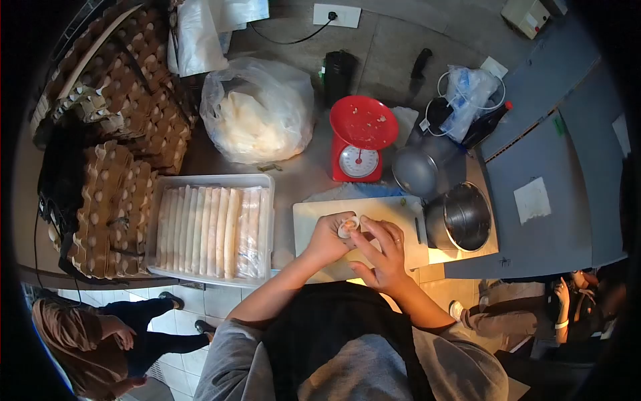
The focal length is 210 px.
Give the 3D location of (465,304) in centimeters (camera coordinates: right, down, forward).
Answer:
(115.2, 80.7, 122.6)

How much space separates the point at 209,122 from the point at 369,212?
505 mm

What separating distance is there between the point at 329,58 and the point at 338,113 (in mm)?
207

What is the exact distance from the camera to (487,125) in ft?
1.724

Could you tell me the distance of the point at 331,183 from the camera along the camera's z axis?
0.576m

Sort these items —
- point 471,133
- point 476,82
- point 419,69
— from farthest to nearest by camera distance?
point 471,133
point 419,69
point 476,82

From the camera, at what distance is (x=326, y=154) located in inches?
24.02

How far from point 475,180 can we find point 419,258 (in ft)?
1.338

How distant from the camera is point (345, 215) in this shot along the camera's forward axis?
0.322m

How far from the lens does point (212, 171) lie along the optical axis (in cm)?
59.8

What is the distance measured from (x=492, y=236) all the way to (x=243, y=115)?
0.936 m

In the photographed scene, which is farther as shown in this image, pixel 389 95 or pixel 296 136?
pixel 389 95

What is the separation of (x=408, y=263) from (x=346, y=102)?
465mm

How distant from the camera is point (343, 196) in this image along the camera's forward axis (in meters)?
0.564

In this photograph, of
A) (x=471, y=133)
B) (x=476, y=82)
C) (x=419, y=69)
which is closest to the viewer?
(x=476, y=82)

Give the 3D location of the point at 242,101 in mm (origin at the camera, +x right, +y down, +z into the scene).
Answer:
(-233, -295, 497)

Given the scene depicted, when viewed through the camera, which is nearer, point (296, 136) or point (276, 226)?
point (296, 136)

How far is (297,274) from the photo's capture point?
31.6cm

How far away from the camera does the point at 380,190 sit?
0.575 metres

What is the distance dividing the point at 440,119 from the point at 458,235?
40.6cm

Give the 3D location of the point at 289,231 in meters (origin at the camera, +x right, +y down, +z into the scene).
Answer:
(-0.094, 0.072, 0.552)

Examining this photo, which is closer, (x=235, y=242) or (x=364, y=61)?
(x=235, y=242)

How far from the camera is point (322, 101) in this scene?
646mm
